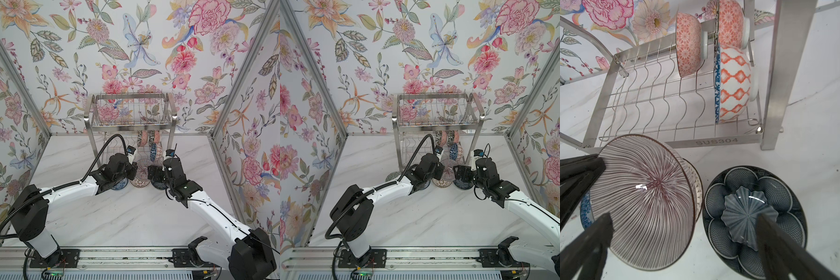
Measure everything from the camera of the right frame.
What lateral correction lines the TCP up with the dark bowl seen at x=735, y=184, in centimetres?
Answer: right 8.2
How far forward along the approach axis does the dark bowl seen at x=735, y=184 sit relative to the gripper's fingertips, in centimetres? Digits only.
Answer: 11.3
